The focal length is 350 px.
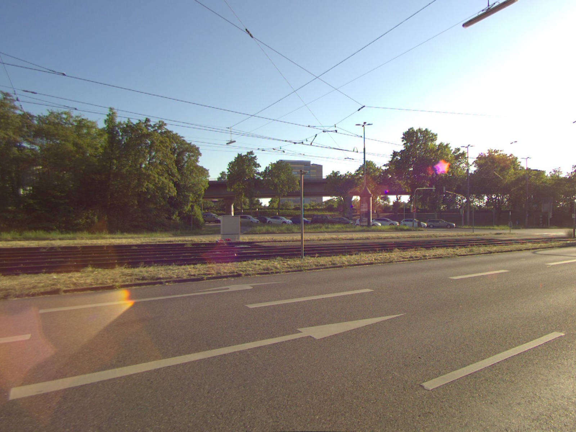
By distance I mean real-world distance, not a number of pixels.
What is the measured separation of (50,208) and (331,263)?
3087cm

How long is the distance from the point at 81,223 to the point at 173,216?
37.6ft

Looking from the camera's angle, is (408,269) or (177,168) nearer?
(408,269)

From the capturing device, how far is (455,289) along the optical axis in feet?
23.5

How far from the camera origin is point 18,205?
30801 millimetres

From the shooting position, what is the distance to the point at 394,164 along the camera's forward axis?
6497cm

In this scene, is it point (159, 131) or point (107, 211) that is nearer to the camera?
point (107, 211)

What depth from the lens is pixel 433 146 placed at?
203ft

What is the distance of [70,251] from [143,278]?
9252 mm

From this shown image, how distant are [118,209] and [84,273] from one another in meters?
29.1

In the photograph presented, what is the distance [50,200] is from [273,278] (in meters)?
31.5

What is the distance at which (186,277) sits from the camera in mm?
9043

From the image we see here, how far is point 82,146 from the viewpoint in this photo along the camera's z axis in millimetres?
40002

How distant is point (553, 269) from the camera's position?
9.97 metres

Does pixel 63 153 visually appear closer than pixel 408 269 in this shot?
No

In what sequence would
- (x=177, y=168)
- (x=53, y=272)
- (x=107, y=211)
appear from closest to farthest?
1. (x=53, y=272)
2. (x=107, y=211)
3. (x=177, y=168)

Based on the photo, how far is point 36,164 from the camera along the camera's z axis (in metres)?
41.8

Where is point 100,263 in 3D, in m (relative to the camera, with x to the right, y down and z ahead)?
(-5.47, 1.34, 10.82)

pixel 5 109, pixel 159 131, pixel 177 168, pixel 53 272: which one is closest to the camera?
pixel 53 272

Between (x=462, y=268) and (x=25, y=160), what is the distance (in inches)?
1821

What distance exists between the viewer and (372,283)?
7.91 metres

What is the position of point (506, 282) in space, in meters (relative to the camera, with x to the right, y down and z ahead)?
(5.14, 1.51, 7.97)

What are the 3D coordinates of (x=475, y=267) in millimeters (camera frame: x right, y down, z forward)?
(5769, 1520, 10470)
